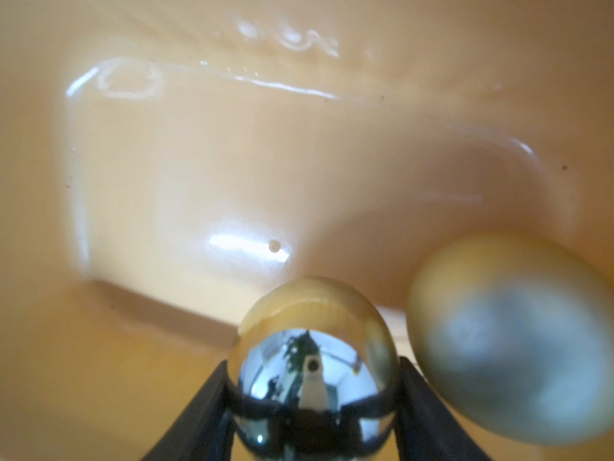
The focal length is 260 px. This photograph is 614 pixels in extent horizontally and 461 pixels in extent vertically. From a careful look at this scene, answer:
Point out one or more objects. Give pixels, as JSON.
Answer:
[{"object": "mirrored ornament", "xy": [307, 312]}, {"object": "matte gold ornament", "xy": [518, 339]}]

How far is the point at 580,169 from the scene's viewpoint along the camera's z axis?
0.09 meters

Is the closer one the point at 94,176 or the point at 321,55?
the point at 321,55

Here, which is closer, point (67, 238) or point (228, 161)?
point (228, 161)

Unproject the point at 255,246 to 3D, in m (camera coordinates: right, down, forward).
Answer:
(-0.025, 0.007, 0.124)

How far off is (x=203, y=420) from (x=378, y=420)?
0.04 meters

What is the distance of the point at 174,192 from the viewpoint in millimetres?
123

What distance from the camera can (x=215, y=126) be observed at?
0.11 meters

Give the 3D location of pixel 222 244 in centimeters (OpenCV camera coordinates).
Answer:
(-4.1, 0.6, 12.7)

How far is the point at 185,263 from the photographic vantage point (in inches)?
5.28

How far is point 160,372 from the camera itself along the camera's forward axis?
13.4cm

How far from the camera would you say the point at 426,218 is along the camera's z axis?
0.10 metres

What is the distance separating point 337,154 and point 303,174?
0.02m

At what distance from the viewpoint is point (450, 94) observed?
0.09 m

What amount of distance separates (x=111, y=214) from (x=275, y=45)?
0.11 m

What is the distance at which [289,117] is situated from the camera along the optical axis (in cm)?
10.3

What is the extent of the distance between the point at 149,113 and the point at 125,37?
0.090 feet
